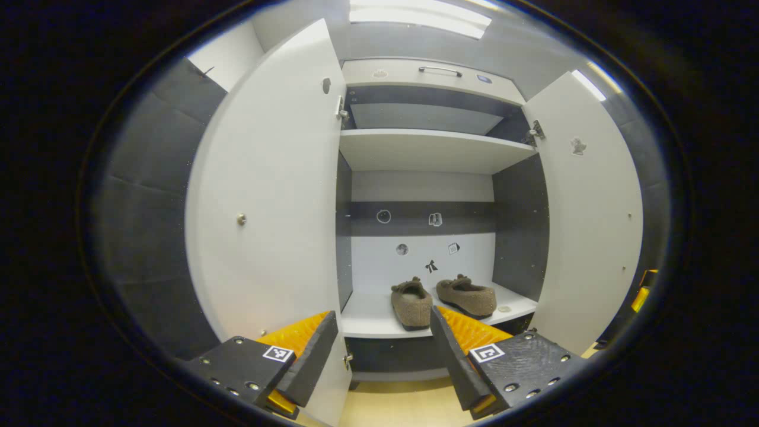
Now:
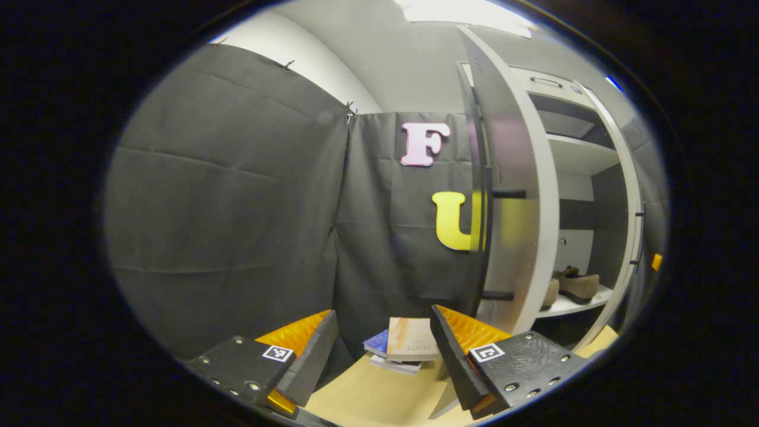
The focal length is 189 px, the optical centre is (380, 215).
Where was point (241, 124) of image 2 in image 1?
[147, 138]
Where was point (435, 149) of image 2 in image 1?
hidden
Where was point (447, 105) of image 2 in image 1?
hidden
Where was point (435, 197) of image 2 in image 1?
hidden
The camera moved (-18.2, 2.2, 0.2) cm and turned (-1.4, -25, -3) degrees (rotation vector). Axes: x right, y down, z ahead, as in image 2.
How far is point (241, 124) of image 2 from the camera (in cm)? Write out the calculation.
In image 1: (147, 138)
Lens distortion: too large to triangulate
Depth: about 55.1 cm
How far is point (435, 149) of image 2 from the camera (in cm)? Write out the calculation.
In image 1: hidden, so can't triangulate
Depth: about 110.5 cm
